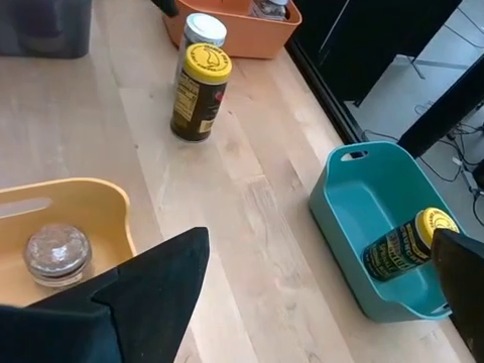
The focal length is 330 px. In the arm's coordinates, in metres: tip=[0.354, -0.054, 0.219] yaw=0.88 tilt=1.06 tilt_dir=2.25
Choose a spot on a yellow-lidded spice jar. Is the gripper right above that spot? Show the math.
Yellow-lidded spice jar: at (205, 74)
Where the gripper would land: (212, 360)
Offset right in the picture ≈ -0.060 m
Offset up in the picture ≈ 0.229 m
Picture right, in the arm's axes = (cos(yaw), sin(yaw)) = (cos(0.88), sin(0.88)) = (0.637, 0.771)
Picture up, in the arm's axes = (-sin(yaw), cos(yaw)) = (-0.771, 0.637)
Move = offset right × picture right + offset up × picture up = -0.060 × (0.637, 0.771) + 0.229 × (-0.771, 0.637) = (-0.215, 0.100) m
Target = tip + move = (0.354, -0.054) + (-0.215, 0.100) = (0.139, 0.046) m
Distance to move = √((-0.215)² + 0.100²) = 0.237 m
Lined up (within 0.02 m)? 0.237 ≥ 0.02, so no
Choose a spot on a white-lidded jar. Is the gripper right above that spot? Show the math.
White-lidded jar: at (205, 29)
Where the gripper would land: (212, 360)
Offset right in the picture ≈ -0.073 m
Offset up in the picture ≈ 0.298 m
Picture right, in the arm's axes = (cos(yaw), sin(yaw)) = (cos(0.88), sin(0.88)) = (0.637, 0.771)
Picture up, in the arm's axes = (-sin(yaw), cos(yaw)) = (-0.771, 0.637)
Move = offset right × picture right + offset up × picture up = -0.073 × (0.637, 0.771) + 0.298 × (-0.771, 0.637) = (-0.276, 0.134) m
Target = tip + move = (0.354, -0.054) + (-0.276, 0.134) = (0.078, 0.080) m
Distance to move = √((-0.276)² + 0.134²) = 0.307 m
Lined up (within 0.02 m)? 0.307 ≥ 0.02, so no
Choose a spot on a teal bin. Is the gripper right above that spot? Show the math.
Teal bin: at (373, 191)
Where the gripper would land: (212, 360)
Offset right in the picture ≈ 0.194 m
Offset up in the picture ≈ 0.228 m
Picture right, in the arm's axes = (cos(yaw), sin(yaw)) = (cos(0.88), sin(0.88)) = (0.637, 0.771)
Picture up, in the arm's axes = (-sin(yaw), cos(yaw)) = (-0.771, 0.637)
Move = offset right × picture right + offset up × picture up = 0.194 × (0.637, 0.771) + 0.228 × (-0.771, 0.637) = (-0.052, 0.295) m
Target = tip + move = (0.354, -0.054) + (-0.052, 0.295) = (0.302, 0.241) m
Distance to move = √((-0.052)² + 0.295²) = 0.300 m
Lined up (within 0.02 m)? 0.300 ≥ 0.02, so no
